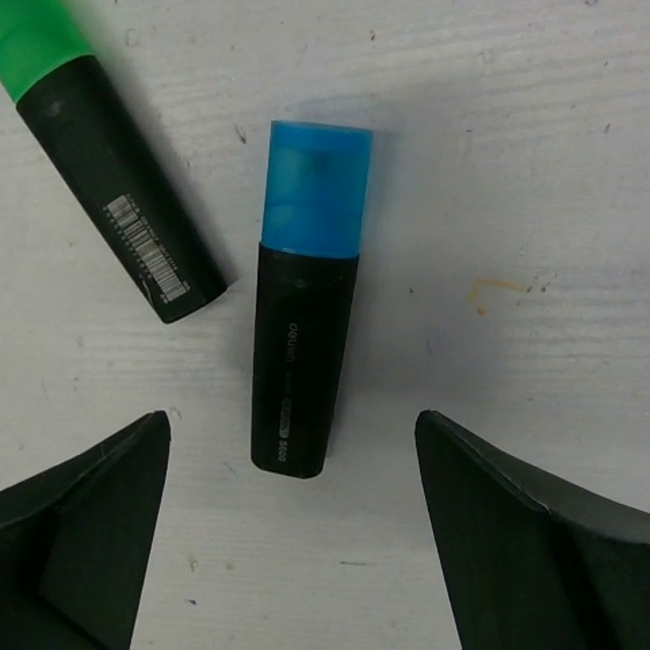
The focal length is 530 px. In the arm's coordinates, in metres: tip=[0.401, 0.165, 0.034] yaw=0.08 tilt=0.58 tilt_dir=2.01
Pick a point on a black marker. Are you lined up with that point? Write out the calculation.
Black marker: at (31, 41)
Where the gripper would land: (295, 389)
Error right in the image: about -0.069 m
Error up in the image: about 0.092 m
Image right, in the arm's axes = (cos(yaw), sin(yaw)) = (cos(0.08), sin(0.08)) = (0.997, 0.080)
Image up, in the arm's axes = (-sin(yaw), cos(yaw)) = (-0.080, 0.997)
Move = error right * image right + error up * image up = -0.069 * (0.997, 0.080) + 0.092 * (-0.080, 0.997) = (-0.076, 0.086) m
Goal = tip + move = (0.401, 0.165) + (-0.076, 0.086) = (0.325, 0.251) m
Distance to move = sqrt((-0.076)^2 + 0.086^2) = 0.115 m
Lined up (within 0.02 m)? 0.115 >= 0.02, so no
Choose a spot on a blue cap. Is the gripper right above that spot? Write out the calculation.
Blue cap: at (317, 163)
Where the gripper would land: (295, 389)
Error right in the image: about 0.006 m
Error up in the image: about 0.063 m
Image right, in the arm's axes = (cos(yaw), sin(yaw)) = (cos(0.08), sin(0.08)) = (0.997, 0.080)
Image up, in the arm's axes = (-sin(yaw), cos(yaw)) = (-0.080, 0.997)
Move = error right * image right + error up * image up = 0.006 * (0.997, 0.080) + 0.063 * (-0.080, 0.997) = (0.001, 0.063) m
Goal = tip + move = (0.401, 0.165) + (0.001, 0.063) = (0.402, 0.228) m
Distance to move = sqrt(0.001^2 + 0.063^2) = 0.063 m
Lined up (within 0.02 m)? 0.063 >= 0.02, so no
